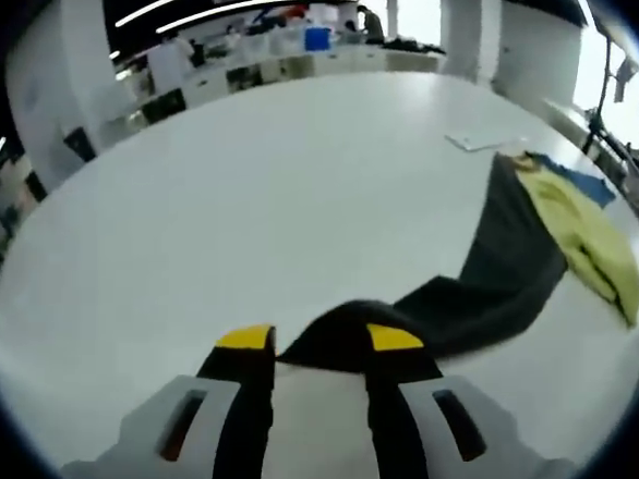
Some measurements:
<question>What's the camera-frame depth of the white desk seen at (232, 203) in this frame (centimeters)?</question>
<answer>25.0 centimeters</answer>
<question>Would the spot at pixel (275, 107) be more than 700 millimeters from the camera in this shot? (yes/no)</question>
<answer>no</answer>
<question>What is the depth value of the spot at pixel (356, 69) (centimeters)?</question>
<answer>174.6 centimeters</answer>
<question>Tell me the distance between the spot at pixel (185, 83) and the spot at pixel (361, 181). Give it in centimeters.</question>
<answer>193.6 centimeters</answer>
